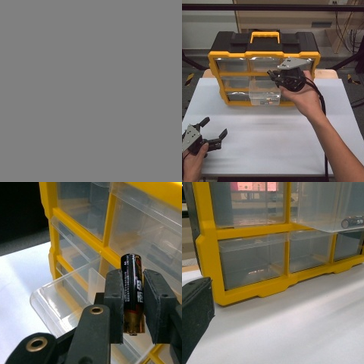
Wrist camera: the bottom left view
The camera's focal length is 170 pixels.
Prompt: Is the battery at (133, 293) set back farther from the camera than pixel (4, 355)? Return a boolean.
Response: false

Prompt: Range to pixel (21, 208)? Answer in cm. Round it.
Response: 130 centimeters

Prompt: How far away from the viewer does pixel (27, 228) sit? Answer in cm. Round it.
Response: 143 centimeters

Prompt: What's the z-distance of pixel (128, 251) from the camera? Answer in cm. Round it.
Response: 19 centimeters

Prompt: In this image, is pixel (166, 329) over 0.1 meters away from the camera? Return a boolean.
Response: false

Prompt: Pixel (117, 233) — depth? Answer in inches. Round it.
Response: 7 inches

